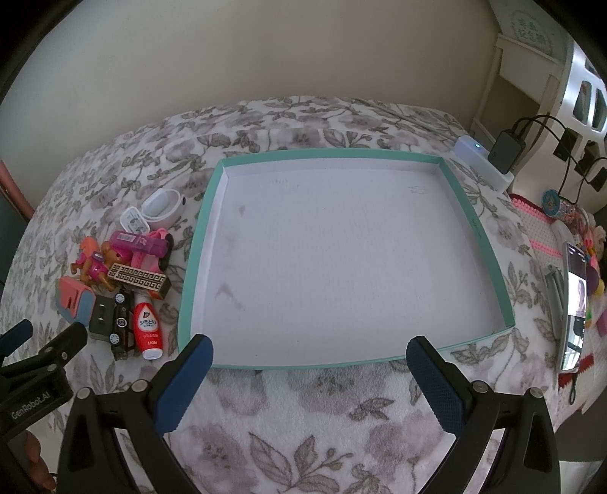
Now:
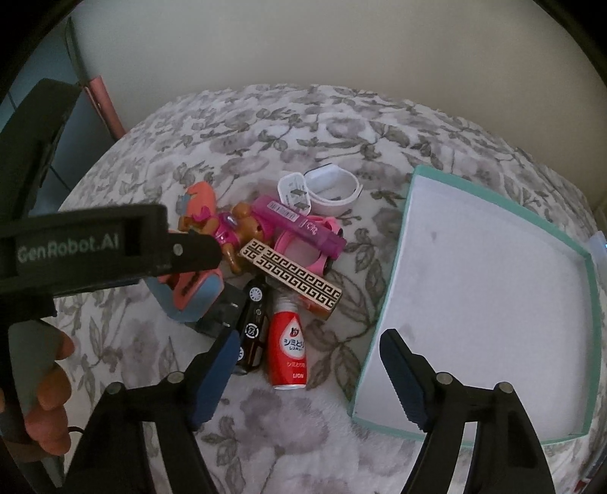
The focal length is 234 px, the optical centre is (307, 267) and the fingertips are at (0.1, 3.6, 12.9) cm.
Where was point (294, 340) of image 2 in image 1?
[146, 319]
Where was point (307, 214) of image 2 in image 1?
[147, 233]
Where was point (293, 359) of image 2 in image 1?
[147, 332]
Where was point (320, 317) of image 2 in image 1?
[163, 300]
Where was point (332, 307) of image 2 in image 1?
[162, 290]
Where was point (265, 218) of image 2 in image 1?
[118, 246]
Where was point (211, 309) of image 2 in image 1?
[93, 314]
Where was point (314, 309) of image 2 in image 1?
[152, 294]
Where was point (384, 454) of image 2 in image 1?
[239, 394]
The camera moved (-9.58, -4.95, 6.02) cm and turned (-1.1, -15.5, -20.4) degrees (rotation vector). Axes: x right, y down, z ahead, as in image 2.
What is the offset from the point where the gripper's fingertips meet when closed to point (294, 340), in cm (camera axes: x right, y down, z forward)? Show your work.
In image 1: (146, 319)
Lens distortion: too large to triangulate
Depth ~ 15.1 cm
Right of the camera = (x - centre x) * depth / focal length = (294 - 307) * 15.1 / 234 = -0.8 cm
Down from the camera = (y - centre y) * depth / focal length = (340 - 267) * 15.1 / 234 = 4.7 cm
Offset = (right, down, depth) - fingertips = (-0.8, 4.7, 15.1) - (0.1, 3.6, 12.9) = (-0.9, 1.1, 2.2) cm
Between the fingers? no
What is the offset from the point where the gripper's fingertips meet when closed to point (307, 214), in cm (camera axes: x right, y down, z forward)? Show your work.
In image 1: (147, 233)
Lens distortion: too large to triangulate
Depth ~ 20.5 cm
Right of the camera = (x - centre x) * depth / focal length = (307 - 307) * 20.5 / 234 = 0.0 cm
Down from the camera = (y - centre y) * depth / focal length = (214 - 267) * 20.5 / 234 = -4.6 cm
Offset = (right, down, depth) - fingertips = (0.0, -4.6, 20.5) - (0.1, 3.6, 12.9) = (-0.1, -8.2, 7.6) cm
Between the fingers? no
